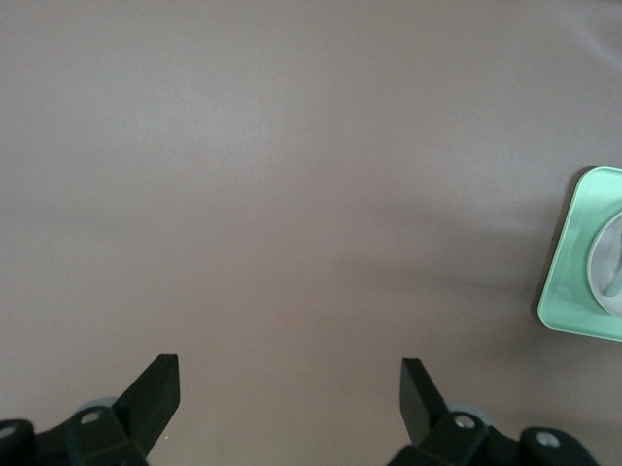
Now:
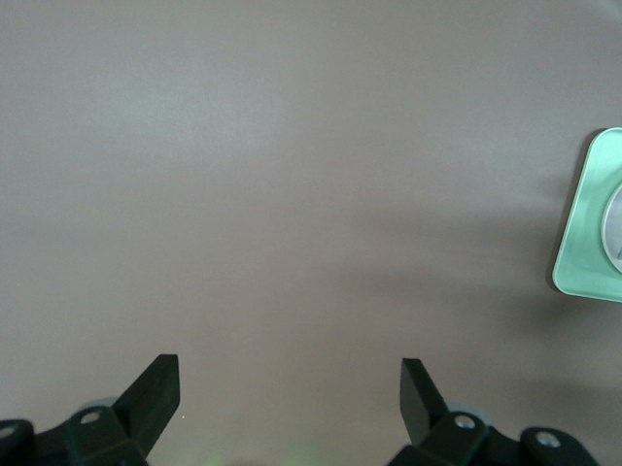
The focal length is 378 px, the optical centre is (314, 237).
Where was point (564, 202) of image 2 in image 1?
[551, 236]
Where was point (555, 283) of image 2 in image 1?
[540, 318]
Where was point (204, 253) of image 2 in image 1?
[191, 276]
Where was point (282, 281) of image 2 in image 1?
[268, 305]
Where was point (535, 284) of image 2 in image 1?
[521, 316]
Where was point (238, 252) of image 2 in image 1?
[225, 276]
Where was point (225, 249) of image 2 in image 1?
[212, 273]
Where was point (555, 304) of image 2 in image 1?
[540, 336]
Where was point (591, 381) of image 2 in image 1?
[574, 413]
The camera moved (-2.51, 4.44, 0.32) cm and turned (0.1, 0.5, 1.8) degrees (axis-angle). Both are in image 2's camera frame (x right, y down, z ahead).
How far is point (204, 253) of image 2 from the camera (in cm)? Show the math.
Same point in image 1: (191, 276)
Lens distortion: small
Without the rotation = (191, 276) rotated by (-0.1, -0.5, -1.8) degrees = (189, 281)
Disparity in y = 281 − 253 = 28 px
Pixels from centre = 281 − 237 = 44 px
Depth = (focal length × move down − pixels from centre × move ahead) ÷ disparity = (378 × 4.44 − 44 × 0.32) ÷ 28 = (1678.32 − 14.08) ÷ 28 = 1664.24 ÷ 28 = 59.4 cm
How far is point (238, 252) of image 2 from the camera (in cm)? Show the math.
Same point in image 1: (225, 276)
Lens distortion: small
Without the rotation = (225, 276) rotated by (-0.1, -0.5, -1.8) degrees = (223, 280)
Disparity in y = 280 − 252 = 28 px
Pixels from centre = 280 − 237 = 43 px
Depth = (focal length × move down − pixels from centre × move ahead) ÷ disparity = (378 × 4.44 − 43 × 0.32) ÷ 28 = (1678.32 − 13.76) ÷ 28 = 1664.56 ÷ 28 = 59.4 cm
